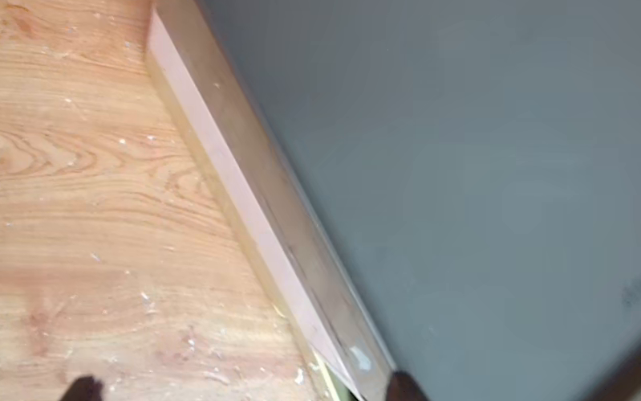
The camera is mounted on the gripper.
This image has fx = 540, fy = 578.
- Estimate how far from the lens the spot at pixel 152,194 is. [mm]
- Approx. 349 mm.
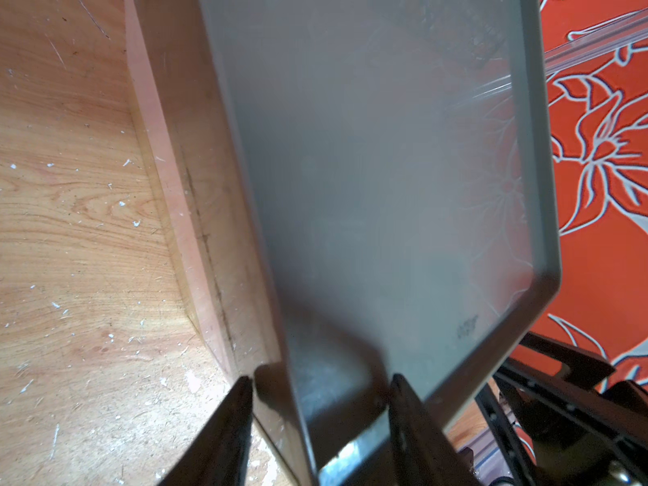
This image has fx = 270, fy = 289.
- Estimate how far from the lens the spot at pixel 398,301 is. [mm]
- Approx. 96 mm.
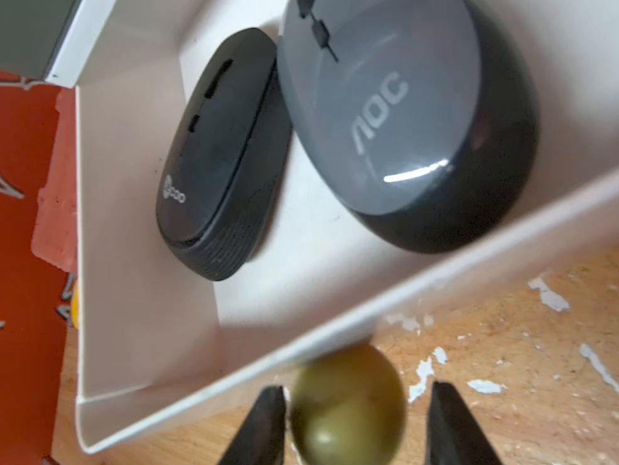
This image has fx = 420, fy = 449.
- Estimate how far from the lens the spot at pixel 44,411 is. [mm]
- Approx. 663 mm.
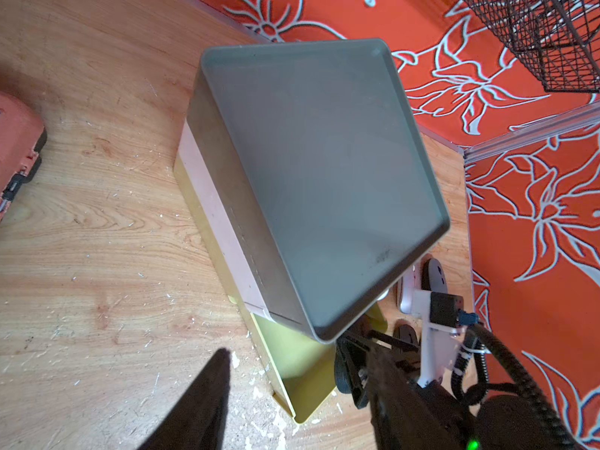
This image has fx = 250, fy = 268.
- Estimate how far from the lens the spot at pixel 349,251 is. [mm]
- Approx. 200 mm.
